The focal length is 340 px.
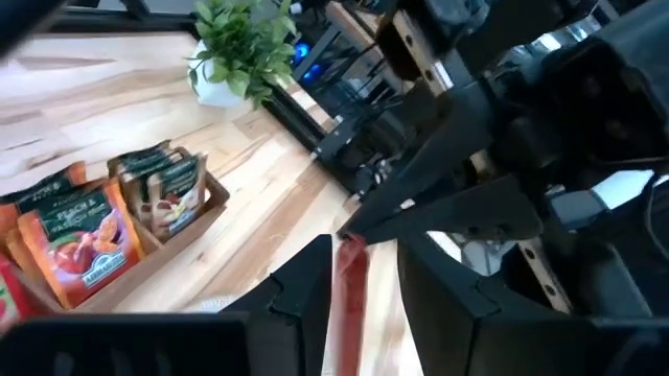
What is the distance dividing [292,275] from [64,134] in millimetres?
358

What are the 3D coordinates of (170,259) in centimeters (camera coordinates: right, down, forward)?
(-15.5, 6.4, 31.6)

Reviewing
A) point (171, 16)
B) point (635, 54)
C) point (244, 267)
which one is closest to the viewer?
point (635, 54)

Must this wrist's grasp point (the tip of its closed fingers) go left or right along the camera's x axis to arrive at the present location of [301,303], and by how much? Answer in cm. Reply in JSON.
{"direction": "left", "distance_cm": 1.7}

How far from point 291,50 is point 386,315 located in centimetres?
39.2

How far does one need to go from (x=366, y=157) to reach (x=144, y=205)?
0.39m

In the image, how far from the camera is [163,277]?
11.88 inches

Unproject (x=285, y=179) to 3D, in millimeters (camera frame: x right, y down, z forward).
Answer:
(-77, -18, 518)

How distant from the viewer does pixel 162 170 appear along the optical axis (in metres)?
0.26

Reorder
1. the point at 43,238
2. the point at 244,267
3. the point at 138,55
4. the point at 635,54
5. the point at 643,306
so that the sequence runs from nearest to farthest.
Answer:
1. the point at 635,54
2. the point at 643,306
3. the point at 43,238
4. the point at 244,267
5. the point at 138,55

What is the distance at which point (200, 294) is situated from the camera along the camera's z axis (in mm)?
316

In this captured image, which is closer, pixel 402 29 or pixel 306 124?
pixel 402 29

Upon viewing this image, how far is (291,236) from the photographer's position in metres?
0.45

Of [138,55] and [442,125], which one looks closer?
[442,125]

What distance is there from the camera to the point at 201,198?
1.041ft

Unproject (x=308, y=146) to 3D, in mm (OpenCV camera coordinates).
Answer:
(-50, -80, 613)

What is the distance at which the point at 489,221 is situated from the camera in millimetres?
147

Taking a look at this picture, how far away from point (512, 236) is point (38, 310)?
26.7cm

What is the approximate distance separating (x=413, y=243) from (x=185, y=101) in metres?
0.46

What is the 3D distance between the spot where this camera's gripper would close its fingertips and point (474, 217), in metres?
0.06

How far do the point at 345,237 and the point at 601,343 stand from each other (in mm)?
115

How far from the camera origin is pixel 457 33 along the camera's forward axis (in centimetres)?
15.3

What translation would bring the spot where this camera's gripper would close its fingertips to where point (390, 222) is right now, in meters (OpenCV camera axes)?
(0.013, -0.005, 0.039)

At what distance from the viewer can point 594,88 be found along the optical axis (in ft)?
0.40

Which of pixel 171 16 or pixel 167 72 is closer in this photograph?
pixel 167 72

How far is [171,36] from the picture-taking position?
1.781 feet

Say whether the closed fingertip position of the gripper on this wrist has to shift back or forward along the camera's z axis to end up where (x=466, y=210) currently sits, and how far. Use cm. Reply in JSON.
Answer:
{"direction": "forward", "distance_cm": 3.9}
